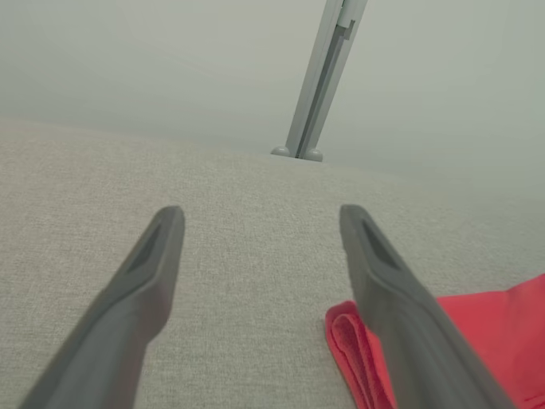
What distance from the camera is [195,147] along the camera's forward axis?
427 millimetres

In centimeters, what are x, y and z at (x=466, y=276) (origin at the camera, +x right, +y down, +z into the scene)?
(16.2, 6.0, 33.9)

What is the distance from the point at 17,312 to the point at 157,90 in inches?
20.50

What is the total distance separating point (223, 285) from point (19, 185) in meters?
0.183

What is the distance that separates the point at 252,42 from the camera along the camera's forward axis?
0.640 m

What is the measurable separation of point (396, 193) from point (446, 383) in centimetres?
39.9

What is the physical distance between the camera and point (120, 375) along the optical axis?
6.8cm

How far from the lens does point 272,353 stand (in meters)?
0.233

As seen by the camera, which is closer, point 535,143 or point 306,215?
point 306,215

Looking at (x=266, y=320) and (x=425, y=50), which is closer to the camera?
(x=266, y=320)

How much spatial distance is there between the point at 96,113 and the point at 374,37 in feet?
1.673

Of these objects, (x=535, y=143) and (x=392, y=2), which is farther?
(x=535, y=143)

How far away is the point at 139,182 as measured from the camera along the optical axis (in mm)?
342

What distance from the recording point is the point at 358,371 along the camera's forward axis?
8.96 inches

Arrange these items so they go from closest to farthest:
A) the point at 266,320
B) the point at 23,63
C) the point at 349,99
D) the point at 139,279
the point at 139,279
the point at 266,320
the point at 23,63
the point at 349,99

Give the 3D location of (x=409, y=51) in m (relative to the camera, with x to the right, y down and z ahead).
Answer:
(0.251, -0.280, 0.696)

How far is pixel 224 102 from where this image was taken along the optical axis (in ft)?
2.297

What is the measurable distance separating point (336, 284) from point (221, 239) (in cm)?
8.9

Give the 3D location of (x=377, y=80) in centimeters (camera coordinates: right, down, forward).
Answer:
(19.8, -23.4, 72.7)

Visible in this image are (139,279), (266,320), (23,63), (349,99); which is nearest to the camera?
(139,279)

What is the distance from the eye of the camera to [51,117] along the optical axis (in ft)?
2.157

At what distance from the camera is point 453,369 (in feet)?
0.209

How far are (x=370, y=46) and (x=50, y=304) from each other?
645 mm
